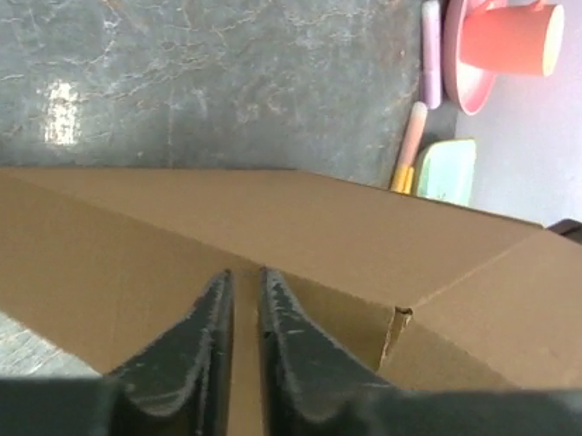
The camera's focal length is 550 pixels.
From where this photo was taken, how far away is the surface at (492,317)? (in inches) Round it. 6 inches.
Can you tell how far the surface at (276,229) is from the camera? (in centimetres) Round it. 19 centimetres.
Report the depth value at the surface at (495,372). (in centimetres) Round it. 12 centimetres.
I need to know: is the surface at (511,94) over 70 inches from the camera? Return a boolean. False
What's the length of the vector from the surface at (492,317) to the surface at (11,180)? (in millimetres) 182 millimetres.
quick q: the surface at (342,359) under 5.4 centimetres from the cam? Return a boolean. False
